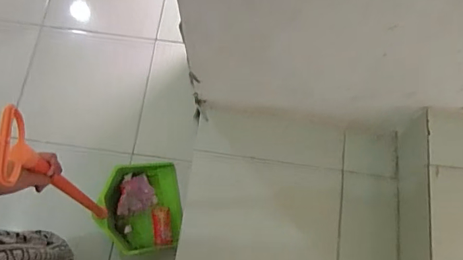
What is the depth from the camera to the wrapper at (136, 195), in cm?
122.2
